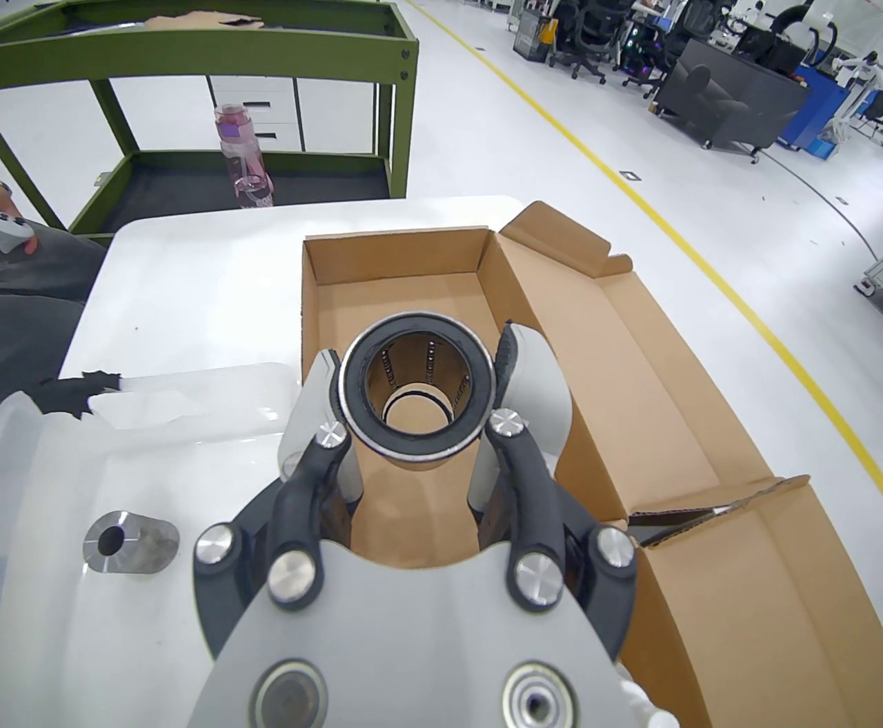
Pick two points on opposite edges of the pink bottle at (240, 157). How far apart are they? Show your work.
True size ~ 7.4 cm
Edges: (226, 162), (260, 151)
Size in the image = sqrt((260 - 226)**2 + (162 - 151)**2) = 36 px
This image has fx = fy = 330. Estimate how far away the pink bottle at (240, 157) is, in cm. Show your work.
Distance = focal length * true size / size in the image = 330 * 7.4 / 36 = 67.8 cm
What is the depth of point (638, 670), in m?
0.210
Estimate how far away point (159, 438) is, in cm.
27.6
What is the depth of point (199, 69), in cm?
42.2
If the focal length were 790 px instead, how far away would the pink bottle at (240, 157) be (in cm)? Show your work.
Distance = focal length * true size / size in the image = 790 * 7.4 / 36 = 162.4 cm
